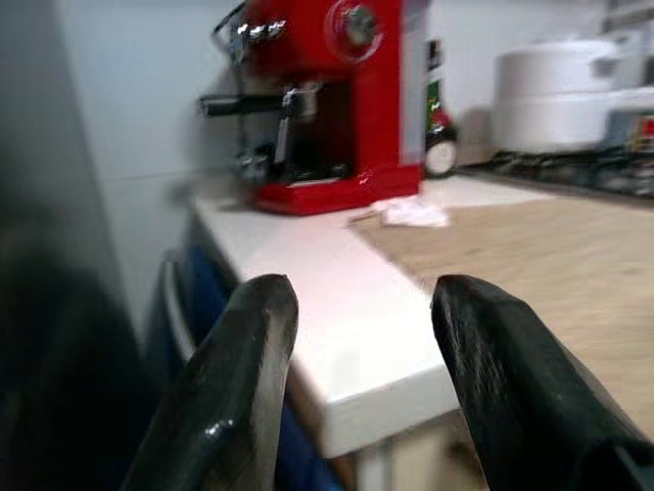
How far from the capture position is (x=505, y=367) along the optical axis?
0.066 meters

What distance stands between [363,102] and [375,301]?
34.0 centimetres

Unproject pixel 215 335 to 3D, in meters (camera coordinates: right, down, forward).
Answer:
(-0.021, 0.016, 0.072)

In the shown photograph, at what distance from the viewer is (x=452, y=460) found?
0.858 ft

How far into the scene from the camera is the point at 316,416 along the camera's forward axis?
0.200 meters

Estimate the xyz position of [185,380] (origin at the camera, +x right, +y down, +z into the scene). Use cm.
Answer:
(-2.3, 2.1, 6.3)

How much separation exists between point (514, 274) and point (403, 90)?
1.121 ft

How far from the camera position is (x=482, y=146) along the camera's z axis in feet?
2.957

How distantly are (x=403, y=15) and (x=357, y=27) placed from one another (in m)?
0.076

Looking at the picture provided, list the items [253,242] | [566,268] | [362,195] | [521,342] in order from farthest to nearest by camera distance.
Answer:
[362,195], [253,242], [566,268], [521,342]

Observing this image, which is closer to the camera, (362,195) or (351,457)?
(351,457)

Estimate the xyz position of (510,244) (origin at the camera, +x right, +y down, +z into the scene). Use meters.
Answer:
(0.160, 0.001, 0.374)

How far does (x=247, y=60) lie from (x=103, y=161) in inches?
11.29

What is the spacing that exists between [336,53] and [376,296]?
1.133ft

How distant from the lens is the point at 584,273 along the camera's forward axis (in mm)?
304

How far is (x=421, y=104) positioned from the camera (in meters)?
0.577

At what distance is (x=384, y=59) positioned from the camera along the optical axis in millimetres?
532

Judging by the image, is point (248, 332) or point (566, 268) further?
point (566, 268)

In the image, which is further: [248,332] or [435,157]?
[435,157]

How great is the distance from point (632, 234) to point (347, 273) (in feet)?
0.892

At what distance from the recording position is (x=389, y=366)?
0.717 ft

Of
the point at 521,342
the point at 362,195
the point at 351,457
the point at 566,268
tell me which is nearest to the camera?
the point at 521,342

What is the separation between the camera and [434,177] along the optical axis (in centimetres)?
76.3
